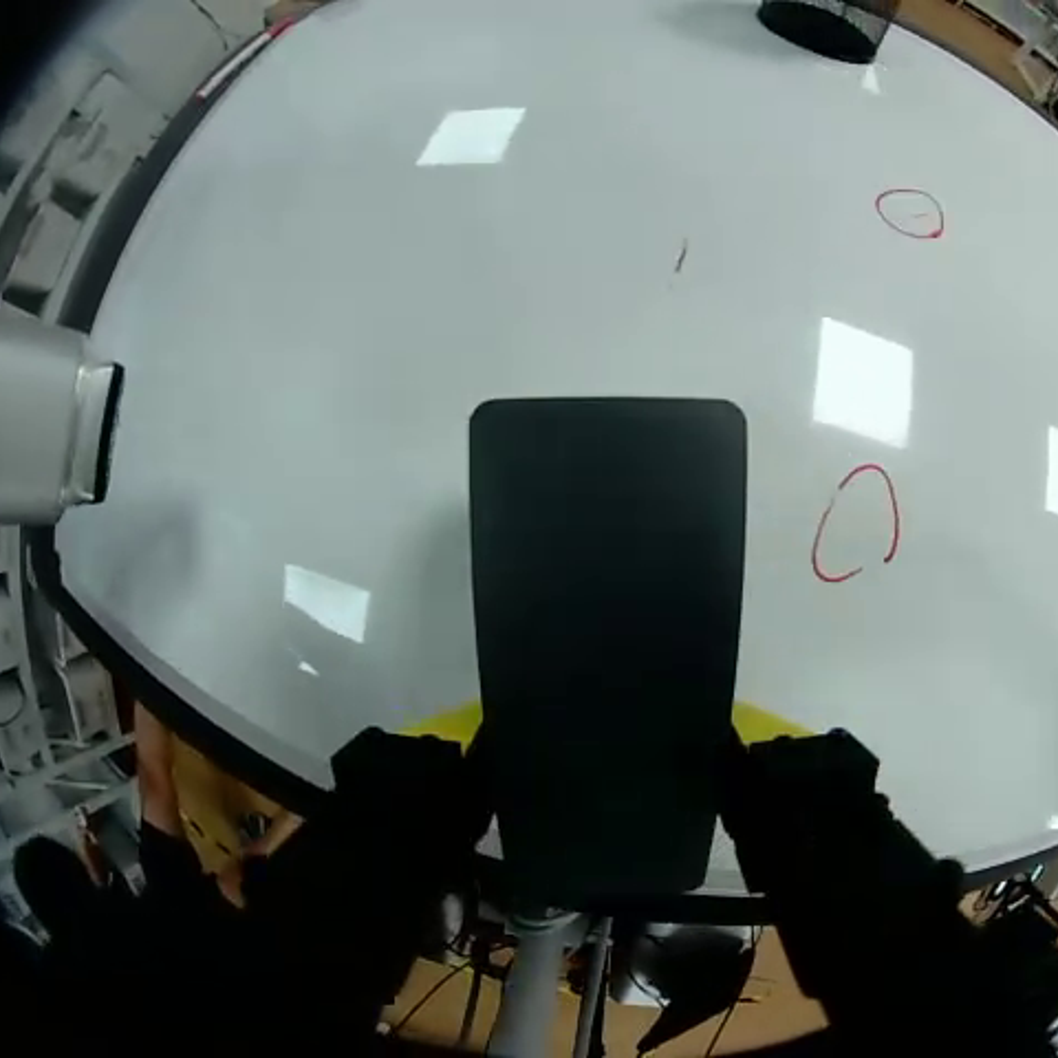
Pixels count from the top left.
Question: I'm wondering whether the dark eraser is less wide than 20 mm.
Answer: No.

